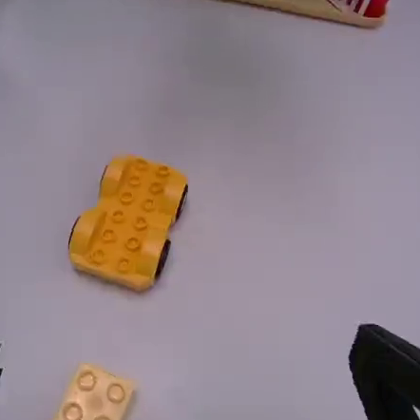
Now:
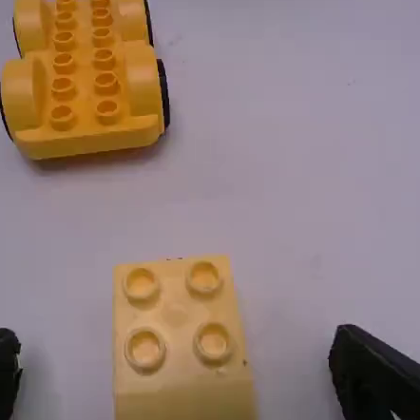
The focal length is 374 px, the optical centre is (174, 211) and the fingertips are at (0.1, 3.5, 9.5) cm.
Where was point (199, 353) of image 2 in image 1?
out of view
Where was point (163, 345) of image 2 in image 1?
[80, 415]
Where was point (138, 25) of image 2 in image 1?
[172, 206]
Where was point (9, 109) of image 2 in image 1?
[74, 239]
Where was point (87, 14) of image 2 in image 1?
[148, 183]
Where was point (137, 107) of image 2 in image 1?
[139, 270]
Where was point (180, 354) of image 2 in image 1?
out of view
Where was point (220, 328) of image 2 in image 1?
out of view
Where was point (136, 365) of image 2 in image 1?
[64, 419]
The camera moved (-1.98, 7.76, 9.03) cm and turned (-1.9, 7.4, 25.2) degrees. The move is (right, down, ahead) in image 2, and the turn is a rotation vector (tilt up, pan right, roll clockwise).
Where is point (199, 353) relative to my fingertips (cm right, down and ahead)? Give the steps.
Match in image 1: out of view, so can't triangulate
Depth ≈ 8.7 cm
Right of the camera = (x − centre x) × depth ÷ focal length = (199 − 174) × 8.7 ÷ 374 = 0.6 cm
Down from the camera = (y − centre y) × depth ÷ focal length = (353 − 211) × 8.7 ÷ 374 = 3.3 cm
From the fingertips = (right, down, depth) − fingertips = (0.6, 3.3, 8.7) − (0.1, 3.5, 9.5) = (0.5, -0.2, -0.8) cm
Would the fingertips close on that exact spot? yes
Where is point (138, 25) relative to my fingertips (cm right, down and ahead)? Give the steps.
Match in image 1: (172, 206)
Lens distortion: small
Without the rotation = (172, 206) rotated by (1.9, -7.4, -25.2) degrees = (120, 206)
Parallax in y = 206 − 25 = 181 px
Pixels from centre = 206 − 211 = -5 px
Depth = (focal length × move down − pixels from centre × move ahead) ÷ parallax = (374 × 7.76 − (-5) × 9.03) ÷ 181 = (2902.24 − (-45.15)) ÷ 181 = 2947.39 ÷ 181 = 16.3 cm
Right of the camera = (x − centre x) × depth ÷ focal length = (138 − 174) × 16.3 ÷ 374 = -1.6 cm
Down from the camera = (y − centre y) × depth ÷ focal length = (25 − 211) × 16.3 ÷ 374 = -8.1 cm
From the fingertips = (right, down, depth) − fingertips = (-1.6, -8.1, 16.3) − (0.1, 3.5, 9.5) = (-1.7, -11.6, 6.8) cm
Would the fingertips close on that exact spot? no
